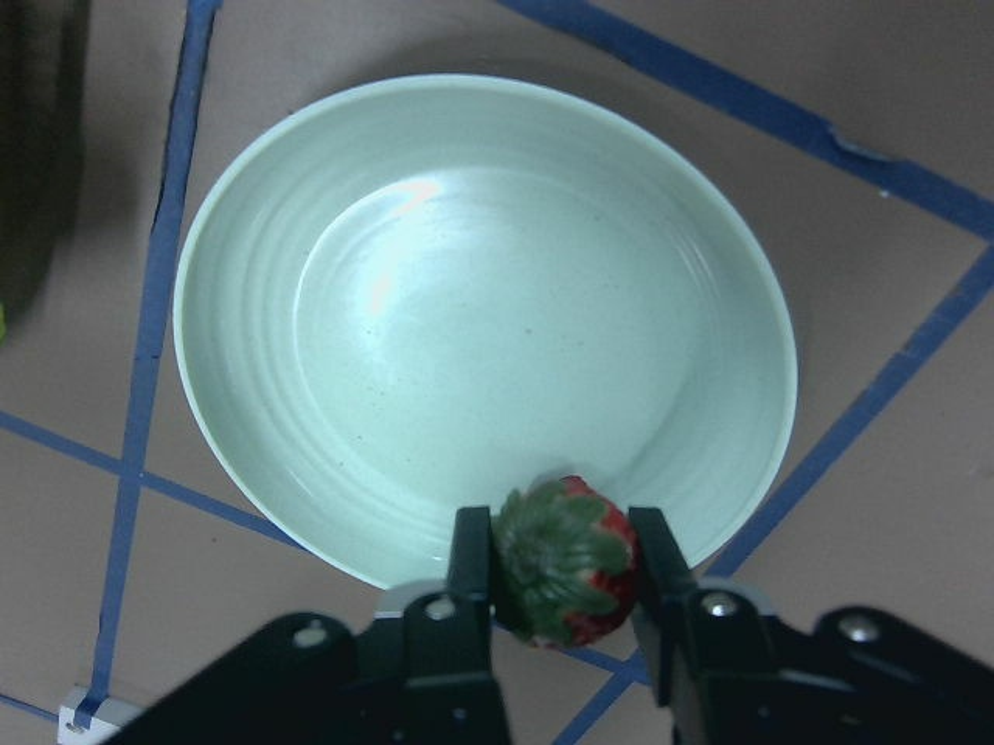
Input: Determine the distance from the mint-green plate at 460,287 to the strawberry at 564,542.
Output: 12.3 cm
Input: How broad is the mint-green plate at 460,287?
Output: 18.8 cm
Input: What's the camera's distance to the mint-green plate at 460,287?
Output: 23.3 cm
Input: The strawberry at 564,542 less wide than 5 cm? Reply YES or NO.
Output: YES
Input: Give me the depth of the strawberry at 564,542.
Output: 12.6 cm
